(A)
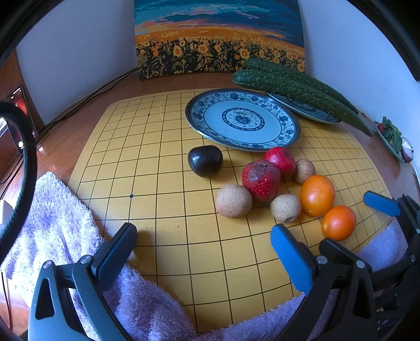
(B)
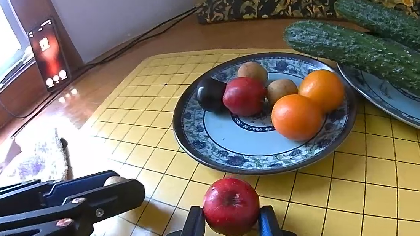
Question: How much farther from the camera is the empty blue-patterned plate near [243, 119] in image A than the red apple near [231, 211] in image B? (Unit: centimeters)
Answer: 8.4 centimetres.

